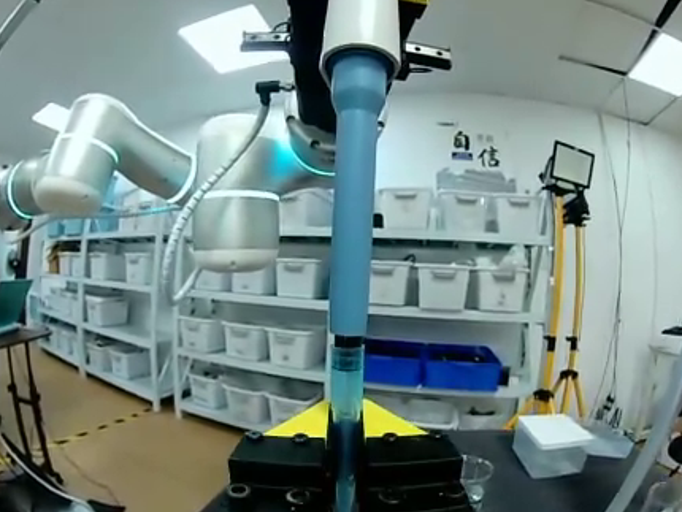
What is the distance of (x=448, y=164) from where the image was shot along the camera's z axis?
2302 mm

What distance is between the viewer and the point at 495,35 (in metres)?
1.601

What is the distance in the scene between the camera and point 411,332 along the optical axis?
7.361 feet

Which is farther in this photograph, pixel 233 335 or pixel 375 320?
pixel 375 320

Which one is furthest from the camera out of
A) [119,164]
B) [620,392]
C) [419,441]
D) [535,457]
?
[620,392]

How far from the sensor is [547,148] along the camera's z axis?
2120 millimetres

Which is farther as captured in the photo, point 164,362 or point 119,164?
point 164,362

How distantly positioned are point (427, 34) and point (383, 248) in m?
1.477

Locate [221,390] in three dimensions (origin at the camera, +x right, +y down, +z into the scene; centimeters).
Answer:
(-83.4, 91.7, 207.4)

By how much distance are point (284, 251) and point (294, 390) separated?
0.999 metres

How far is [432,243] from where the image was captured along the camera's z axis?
202.8cm

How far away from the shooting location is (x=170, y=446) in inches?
63.10

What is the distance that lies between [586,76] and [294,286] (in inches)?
100.59

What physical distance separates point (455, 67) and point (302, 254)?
177.5 cm

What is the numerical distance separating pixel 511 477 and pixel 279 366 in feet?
5.536

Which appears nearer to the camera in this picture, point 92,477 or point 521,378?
point 92,477

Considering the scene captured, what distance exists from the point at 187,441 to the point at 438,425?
5.055ft

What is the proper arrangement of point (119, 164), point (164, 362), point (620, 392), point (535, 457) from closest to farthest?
point (535, 457) → point (119, 164) → point (620, 392) → point (164, 362)

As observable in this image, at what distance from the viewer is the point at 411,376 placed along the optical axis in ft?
5.398

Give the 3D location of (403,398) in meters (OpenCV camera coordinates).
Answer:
(0.389, 0.882, 1.921)

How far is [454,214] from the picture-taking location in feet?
5.778

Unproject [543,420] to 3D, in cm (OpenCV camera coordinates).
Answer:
(35.4, 28.2, 45.3)

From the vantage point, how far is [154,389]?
2.102 meters
